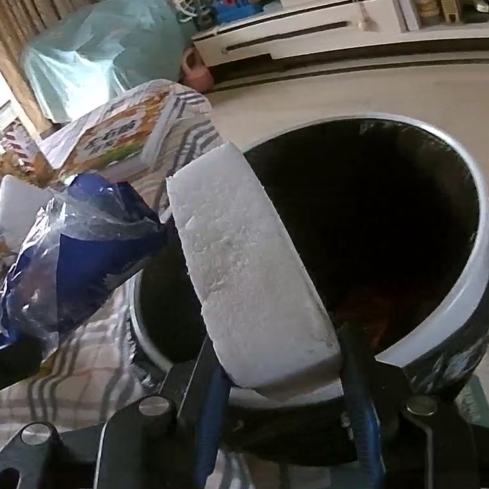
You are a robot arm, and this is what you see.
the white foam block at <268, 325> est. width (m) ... 0.03
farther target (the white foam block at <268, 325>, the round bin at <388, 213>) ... round bin
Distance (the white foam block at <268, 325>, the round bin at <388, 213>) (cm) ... 21
